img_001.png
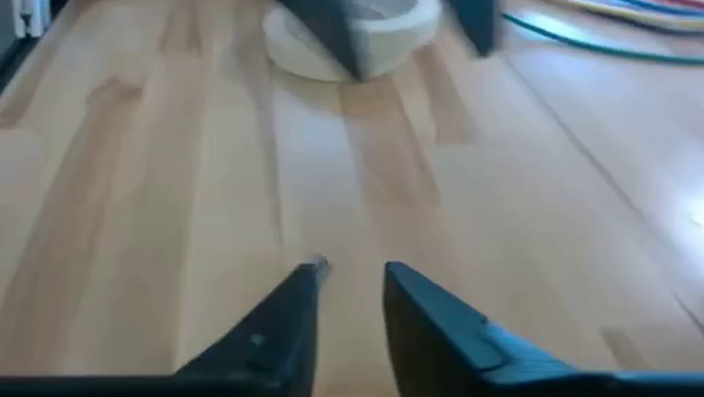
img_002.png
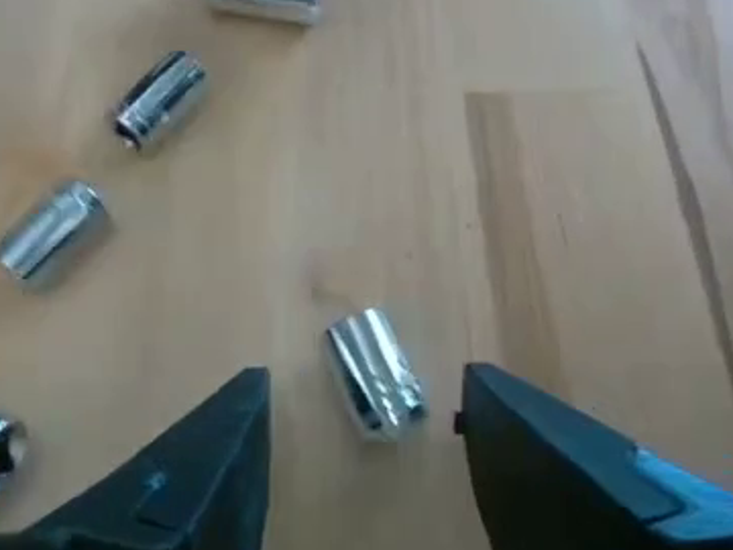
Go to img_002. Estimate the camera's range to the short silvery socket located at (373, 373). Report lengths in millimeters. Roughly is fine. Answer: It's 120 mm away.
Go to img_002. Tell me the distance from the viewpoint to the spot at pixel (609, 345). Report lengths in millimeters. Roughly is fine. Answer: It's roughly 133 mm from the lens.
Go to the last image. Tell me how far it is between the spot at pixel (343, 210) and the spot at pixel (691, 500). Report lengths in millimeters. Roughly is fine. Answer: My estimate is 89 mm.
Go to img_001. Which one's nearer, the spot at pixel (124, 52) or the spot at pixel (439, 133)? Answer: The spot at pixel (439, 133) is nearer the lens.
